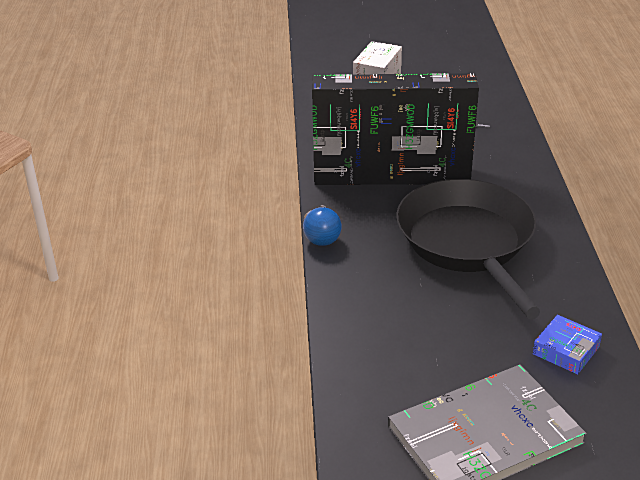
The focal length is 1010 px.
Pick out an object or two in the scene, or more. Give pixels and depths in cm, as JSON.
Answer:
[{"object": "ball", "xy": [322, 226], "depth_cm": 171.5}, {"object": "pan", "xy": [469, 229], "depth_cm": 178.4}]

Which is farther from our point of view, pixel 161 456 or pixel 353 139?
pixel 161 456

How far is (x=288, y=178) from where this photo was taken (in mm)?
3386

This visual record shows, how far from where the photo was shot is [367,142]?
185.3 centimetres

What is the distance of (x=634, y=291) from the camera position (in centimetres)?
288.6

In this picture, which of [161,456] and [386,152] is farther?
[161,456]

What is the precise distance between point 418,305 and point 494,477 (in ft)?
1.21

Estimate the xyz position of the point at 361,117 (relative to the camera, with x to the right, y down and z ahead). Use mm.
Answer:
(75, -221, 1822)

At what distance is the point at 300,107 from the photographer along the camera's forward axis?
7.057ft

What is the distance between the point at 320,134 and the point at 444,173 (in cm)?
24.7

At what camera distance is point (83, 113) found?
376.1 cm

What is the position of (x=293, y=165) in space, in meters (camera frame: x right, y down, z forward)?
(-0.091, -0.255, 3.450)

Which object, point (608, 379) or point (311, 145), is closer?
point (608, 379)

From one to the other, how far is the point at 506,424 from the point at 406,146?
639mm

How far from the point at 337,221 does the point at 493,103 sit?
0.60 meters

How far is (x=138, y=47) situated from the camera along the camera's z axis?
419.6 cm

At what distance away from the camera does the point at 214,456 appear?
2422 millimetres

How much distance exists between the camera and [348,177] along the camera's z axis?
1900 millimetres
